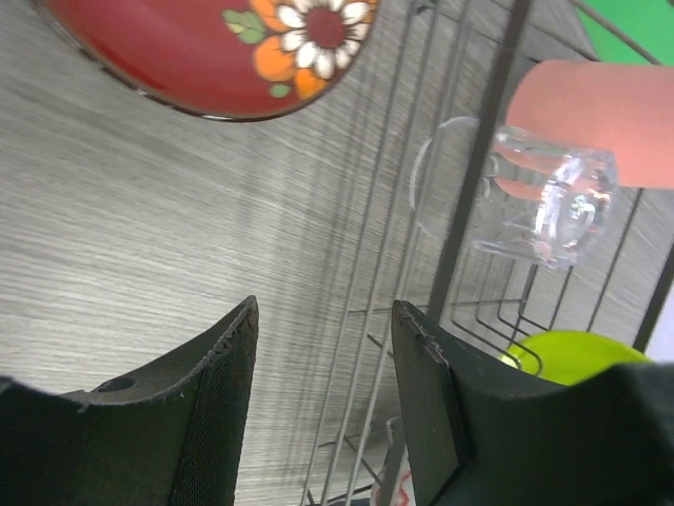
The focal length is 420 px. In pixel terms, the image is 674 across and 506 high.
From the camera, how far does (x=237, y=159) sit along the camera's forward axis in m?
0.221

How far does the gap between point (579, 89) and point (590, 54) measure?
0.140m

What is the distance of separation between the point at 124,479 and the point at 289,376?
23.9 cm

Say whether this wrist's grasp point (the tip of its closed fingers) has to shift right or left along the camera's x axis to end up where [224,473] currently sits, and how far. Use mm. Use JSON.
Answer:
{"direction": "left", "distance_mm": 23}

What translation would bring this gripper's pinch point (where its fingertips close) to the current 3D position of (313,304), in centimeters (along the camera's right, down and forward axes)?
(-1.3, 1.5, 13.0)

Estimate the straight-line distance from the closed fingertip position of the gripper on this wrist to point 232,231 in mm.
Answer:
105

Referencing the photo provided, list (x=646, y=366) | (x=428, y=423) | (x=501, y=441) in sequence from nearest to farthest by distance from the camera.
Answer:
(x=646, y=366), (x=501, y=441), (x=428, y=423)

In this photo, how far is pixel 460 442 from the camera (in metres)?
0.071

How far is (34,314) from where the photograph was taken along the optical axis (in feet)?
0.631

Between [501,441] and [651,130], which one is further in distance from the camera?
[651,130]

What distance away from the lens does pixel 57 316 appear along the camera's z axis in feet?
0.649

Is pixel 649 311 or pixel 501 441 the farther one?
pixel 649 311

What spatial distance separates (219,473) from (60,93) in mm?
168

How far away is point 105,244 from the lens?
0.200 metres

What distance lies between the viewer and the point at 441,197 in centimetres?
31.3

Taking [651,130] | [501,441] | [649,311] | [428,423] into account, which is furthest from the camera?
[649,311]

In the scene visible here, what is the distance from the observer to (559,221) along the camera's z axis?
0.681 feet

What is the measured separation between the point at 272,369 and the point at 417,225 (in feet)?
0.483

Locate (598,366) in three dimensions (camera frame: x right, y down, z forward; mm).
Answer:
(178, 76, 279)

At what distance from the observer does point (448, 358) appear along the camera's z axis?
0.088 meters

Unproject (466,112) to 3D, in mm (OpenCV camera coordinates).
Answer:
(93, -104, 299)

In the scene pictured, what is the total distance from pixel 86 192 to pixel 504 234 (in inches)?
8.26

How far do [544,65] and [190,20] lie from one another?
23.8 cm

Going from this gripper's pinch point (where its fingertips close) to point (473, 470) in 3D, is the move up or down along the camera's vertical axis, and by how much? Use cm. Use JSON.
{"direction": "down", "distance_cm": 1.8}

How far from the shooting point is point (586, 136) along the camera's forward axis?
9.87 inches

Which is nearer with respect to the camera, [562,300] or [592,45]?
[592,45]

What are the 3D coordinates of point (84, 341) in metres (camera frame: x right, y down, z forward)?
(-0.129, 0.044, 0.208)
